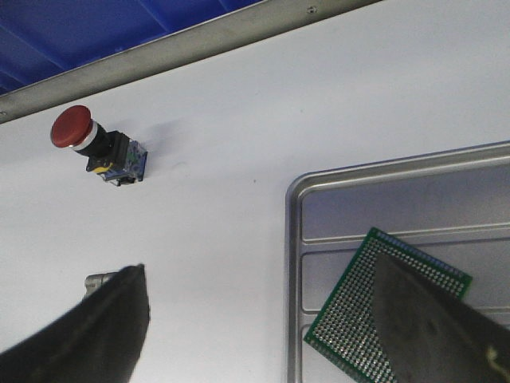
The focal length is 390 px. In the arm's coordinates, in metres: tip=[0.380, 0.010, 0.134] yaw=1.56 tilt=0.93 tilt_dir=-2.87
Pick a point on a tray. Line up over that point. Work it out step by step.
Tray: pixel (443, 201)
Going straight down, the gripper lands at: (347, 346)
Gap right in the picture: about 0.068 m
Gap up in the picture: about 0.077 m
Picture right, in the arm's axes = (cos(yaw), sin(yaw)) = (cos(1.56), sin(1.56)) = (0.011, 1.000)
Picture up, in the arm's axes = (-sin(yaw), cos(yaw)) = (-1.000, 0.011)
Move = gap right * picture right + gap up * picture up = 0.068 * (0.011, 1.000) + 0.077 * (-1.000, 0.011) = (-0.076, 0.069) m
New position = tip + move = (0.380, 0.010) + (-0.076, 0.069) = (0.304, 0.079) m
Distance to move = sqrt((-0.076)^2 + 0.069^2) = 0.103 m
Lined up to begin with (within 0.02 m)? 0.103 >= 0.02, so no
